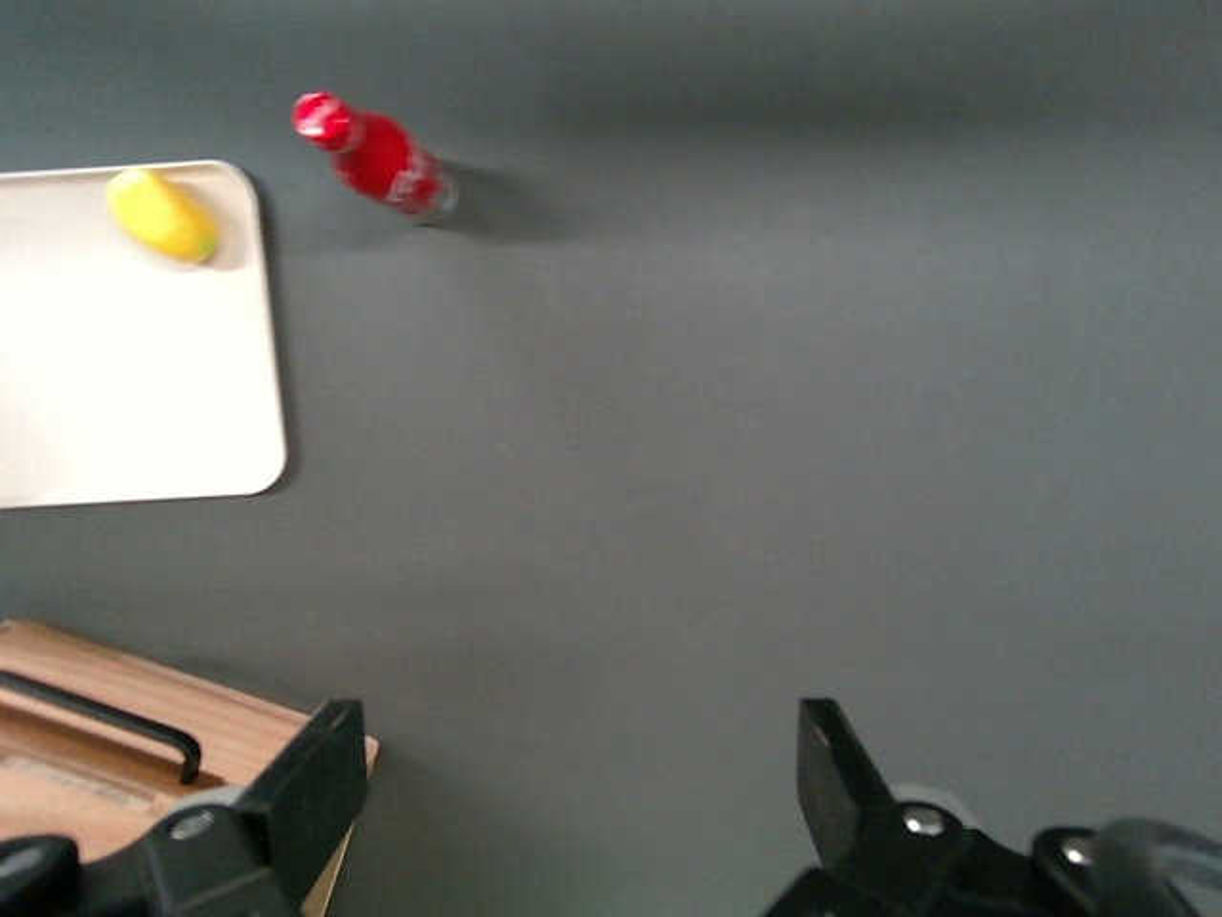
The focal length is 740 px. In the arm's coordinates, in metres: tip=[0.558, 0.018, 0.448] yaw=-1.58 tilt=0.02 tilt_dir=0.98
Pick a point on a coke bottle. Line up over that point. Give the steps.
Coke bottle: pixel (377, 155)
Going straight down, the gripper lands at: (618, 457)
Gap right in the picture ~ -0.140 m
Gap up in the picture ~ 0.207 m
Picture right, in the arm's axes = (cos(yaw), sin(yaw)) = (cos(-1.58), sin(-1.58)) = (-0.009, -1.000)
Picture up, in the arm's axes = (-sin(yaw), cos(yaw)) = (1.000, -0.009)
Move = gap right * picture right + gap up * picture up = -0.140 * (-0.009, -1.000) + 0.207 * (1.000, -0.009) = (0.208, 0.138) m
Goal = tip + move = (0.558, 0.018) + (0.208, 0.138) = (0.766, 0.156) m
Length of the move = sqrt(0.208**2 + 0.138**2) = 0.250 m
Lined up before the move (within 0.02 m)? 0.250 >= 0.02, so no
